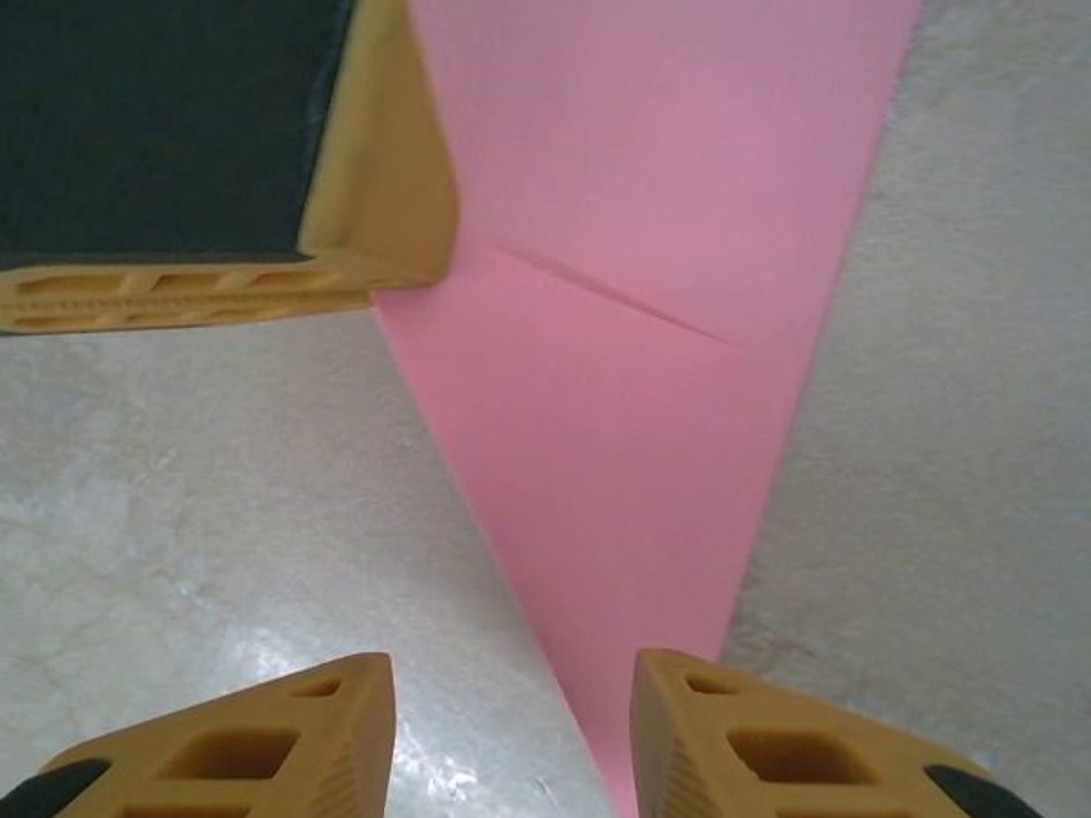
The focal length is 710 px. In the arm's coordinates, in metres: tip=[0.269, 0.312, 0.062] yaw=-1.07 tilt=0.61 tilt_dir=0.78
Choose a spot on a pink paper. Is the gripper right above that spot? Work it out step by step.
Pink paper: at (664, 154)
Going straight down, the gripper lands at: (565, 626)
Error right in the image ≈ 0.022 m
Error up in the image ≈ 0.095 m
Image right, in the arm's axes = (cos(yaw), sin(yaw)) = (cos(-1.07), sin(-1.07)) = (0.480, -0.877)
Image up, in the arm's axes = (-sin(yaw), cos(yaw)) = (0.877, 0.480)
Move = error right * image right + error up * image up = 0.022 * (0.480, -0.877) + 0.095 * (0.877, 0.480) = (0.094, 0.026) m
Goal = tip + move = (0.269, 0.312) + (0.094, 0.026) = (0.363, 0.338) m
Distance to move = sqrt(0.094^2 + 0.026^2) = 0.098 m
Lined up (within 0.02 m)? 0.098 >= 0.02, so no
